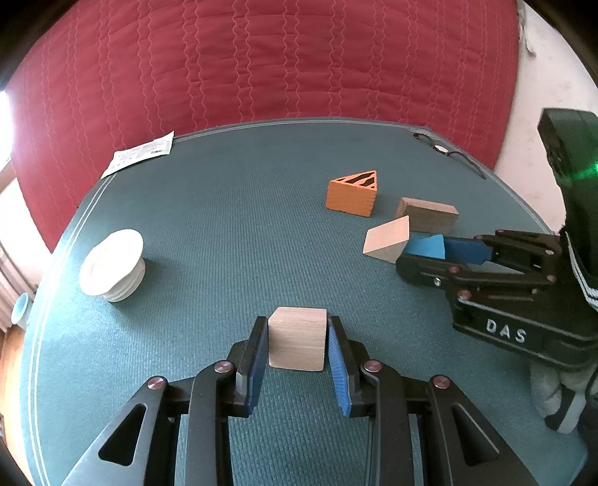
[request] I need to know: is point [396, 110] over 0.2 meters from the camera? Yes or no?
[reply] yes
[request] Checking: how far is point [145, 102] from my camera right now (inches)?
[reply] roughly 12.0 inches
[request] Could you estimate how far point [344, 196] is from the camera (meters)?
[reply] roughly 0.192 meters
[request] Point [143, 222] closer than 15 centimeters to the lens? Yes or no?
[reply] no
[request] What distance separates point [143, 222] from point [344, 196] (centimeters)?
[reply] roughly 20.1 centimeters
